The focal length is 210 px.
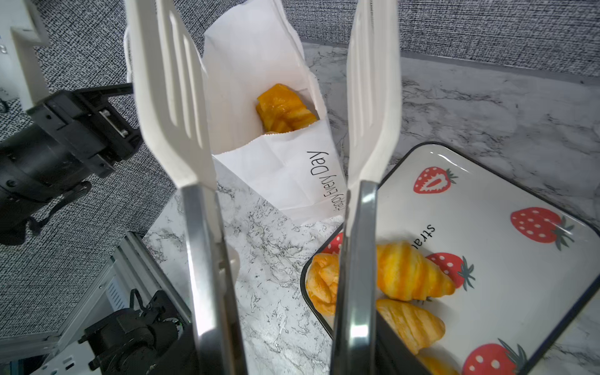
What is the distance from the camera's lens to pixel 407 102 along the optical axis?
44.7 cm

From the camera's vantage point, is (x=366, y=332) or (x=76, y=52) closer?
(x=366, y=332)

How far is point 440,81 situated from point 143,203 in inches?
31.36

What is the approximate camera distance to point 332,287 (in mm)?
326

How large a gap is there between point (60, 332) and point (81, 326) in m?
0.09

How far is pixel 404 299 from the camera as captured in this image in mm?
298

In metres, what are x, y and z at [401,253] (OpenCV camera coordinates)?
(0.159, 0.097, 0.306)

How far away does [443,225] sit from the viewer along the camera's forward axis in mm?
340

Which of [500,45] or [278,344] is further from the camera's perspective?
[500,45]

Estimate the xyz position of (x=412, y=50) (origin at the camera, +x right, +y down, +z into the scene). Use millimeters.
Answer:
(292, -296, 507)

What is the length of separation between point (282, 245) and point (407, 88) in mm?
414

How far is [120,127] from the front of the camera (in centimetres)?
20.9

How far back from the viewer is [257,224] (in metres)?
0.46

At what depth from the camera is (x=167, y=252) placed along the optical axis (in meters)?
0.52

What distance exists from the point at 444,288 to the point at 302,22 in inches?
26.94

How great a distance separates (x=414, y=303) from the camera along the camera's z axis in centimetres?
31.6

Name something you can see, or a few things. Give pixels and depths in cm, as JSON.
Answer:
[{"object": "black-rimmed white strawberry-print tray", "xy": [487, 208], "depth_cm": 32.8}]

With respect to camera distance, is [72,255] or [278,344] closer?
[278,344]
